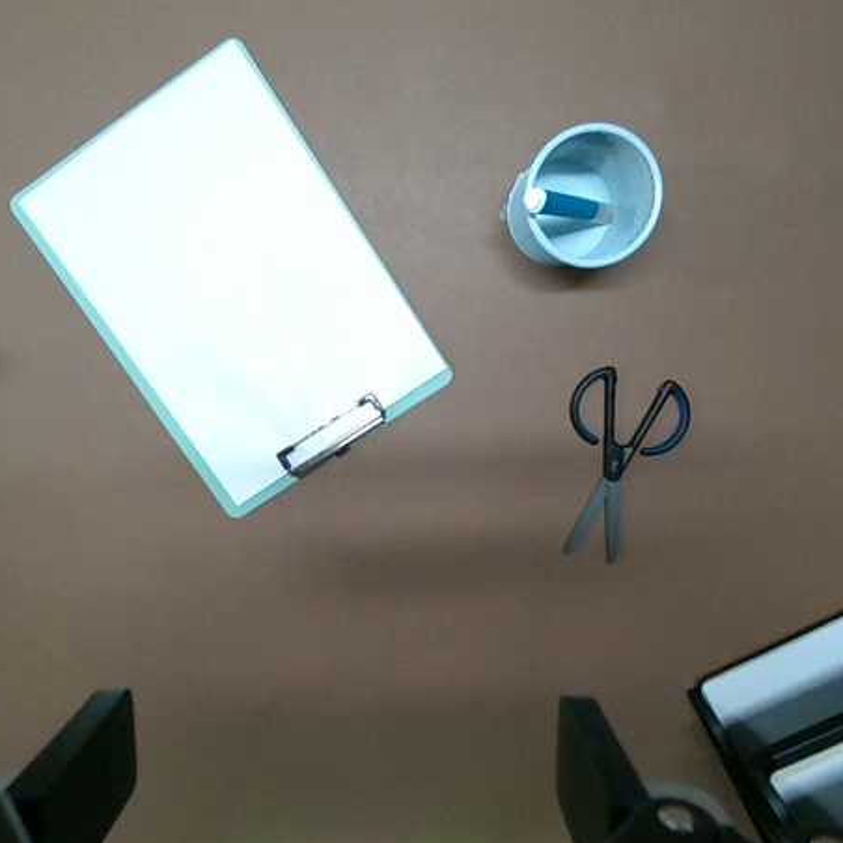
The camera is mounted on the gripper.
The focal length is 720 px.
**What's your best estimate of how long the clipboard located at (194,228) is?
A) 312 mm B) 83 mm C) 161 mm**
A

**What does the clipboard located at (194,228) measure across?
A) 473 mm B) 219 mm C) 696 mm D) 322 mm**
B

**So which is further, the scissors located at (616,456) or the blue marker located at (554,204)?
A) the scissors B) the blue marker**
A

